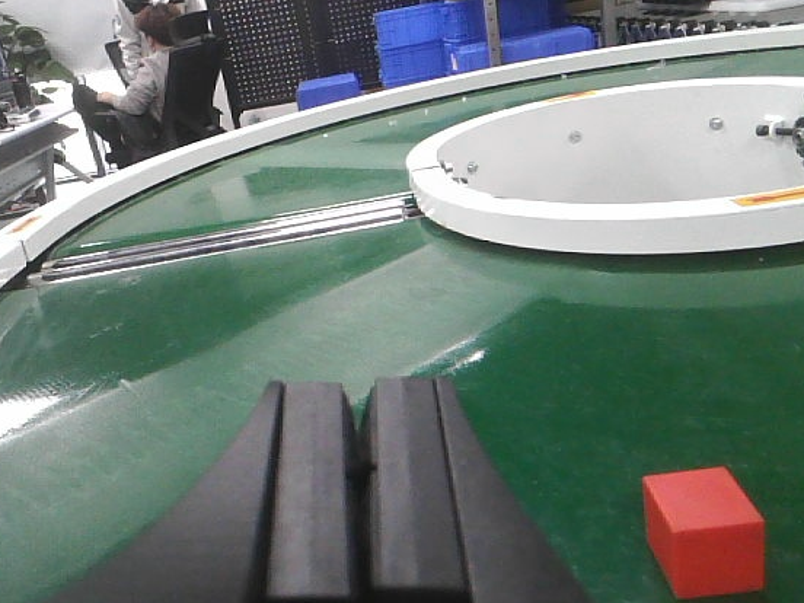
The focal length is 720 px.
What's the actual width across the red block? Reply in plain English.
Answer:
A gripper closing on the red block needs an opening of about 0.049m.
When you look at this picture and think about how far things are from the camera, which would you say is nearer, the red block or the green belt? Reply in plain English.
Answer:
Of the two, the red block and the green belt, the one nearest the camera is the red block.
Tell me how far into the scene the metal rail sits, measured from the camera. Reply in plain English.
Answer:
Along the camera's viewing axis, the metal rail is 0.894m out.
